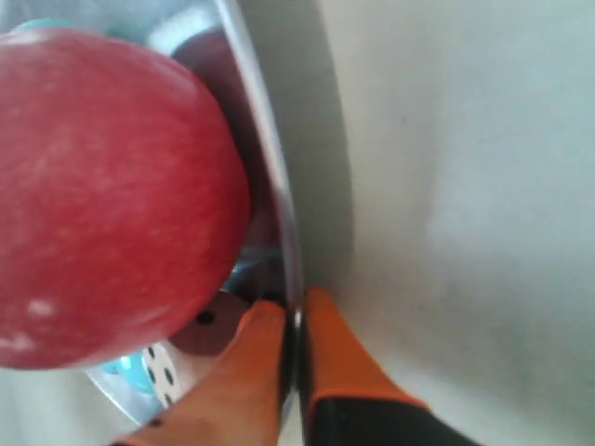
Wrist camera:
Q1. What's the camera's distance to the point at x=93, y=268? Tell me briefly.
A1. Maybe 3.4 inches.

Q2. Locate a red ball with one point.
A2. x=102, y=195

